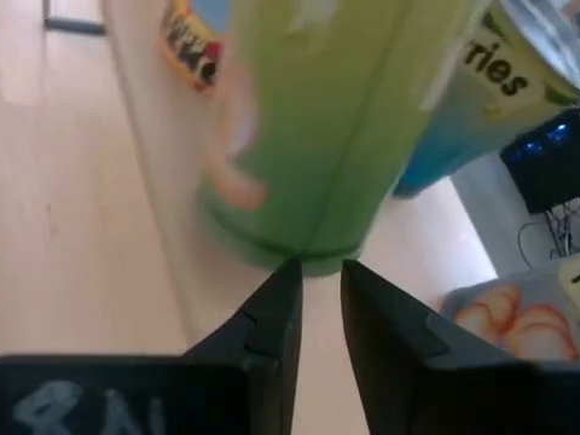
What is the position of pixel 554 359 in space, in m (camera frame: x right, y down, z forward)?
(0.104, 0.056, 0.155)

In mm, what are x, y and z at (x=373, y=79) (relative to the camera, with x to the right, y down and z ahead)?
(19, -32, 90)

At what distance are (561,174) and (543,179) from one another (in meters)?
0.08

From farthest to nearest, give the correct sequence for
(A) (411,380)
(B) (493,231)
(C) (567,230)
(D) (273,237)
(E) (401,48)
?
(C) (567,230), (B) (493,231), (D) (273,237), (E) (401,48), (A) (411,380)

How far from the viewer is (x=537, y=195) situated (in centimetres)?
194.8

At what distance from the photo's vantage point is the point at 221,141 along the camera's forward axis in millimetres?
114

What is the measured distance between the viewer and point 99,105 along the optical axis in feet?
1.03

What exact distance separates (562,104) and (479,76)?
0.04 m

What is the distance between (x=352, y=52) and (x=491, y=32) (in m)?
0.10

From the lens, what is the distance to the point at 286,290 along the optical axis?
0.08 meters

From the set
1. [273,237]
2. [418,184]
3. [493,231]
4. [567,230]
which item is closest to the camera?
[273,237]

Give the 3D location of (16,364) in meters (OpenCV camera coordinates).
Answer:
(-0.024, 0.013, 0.033)

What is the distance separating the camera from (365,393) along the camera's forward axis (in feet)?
0.28

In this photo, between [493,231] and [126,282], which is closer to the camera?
[126,282]

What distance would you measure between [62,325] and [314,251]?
0.646 feet

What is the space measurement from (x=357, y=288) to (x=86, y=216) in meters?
0.24

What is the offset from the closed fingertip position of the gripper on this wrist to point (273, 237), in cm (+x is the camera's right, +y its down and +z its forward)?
(-1.3, -1.2, 1.1)

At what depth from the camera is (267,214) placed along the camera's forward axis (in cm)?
11.7

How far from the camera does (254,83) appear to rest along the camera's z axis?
0.10 metres

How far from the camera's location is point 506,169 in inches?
81.22

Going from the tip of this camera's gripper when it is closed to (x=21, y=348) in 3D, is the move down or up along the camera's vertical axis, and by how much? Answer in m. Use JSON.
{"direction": "down", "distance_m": 0.059}

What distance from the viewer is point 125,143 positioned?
31.1 cm

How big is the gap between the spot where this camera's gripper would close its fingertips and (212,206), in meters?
0.04

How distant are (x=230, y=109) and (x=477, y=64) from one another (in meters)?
0.11

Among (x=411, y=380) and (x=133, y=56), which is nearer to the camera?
(x=411, y=380)

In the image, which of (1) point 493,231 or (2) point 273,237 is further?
(1) point 493,231

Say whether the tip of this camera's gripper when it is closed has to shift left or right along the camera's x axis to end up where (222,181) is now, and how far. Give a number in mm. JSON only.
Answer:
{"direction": "left", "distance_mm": 28}
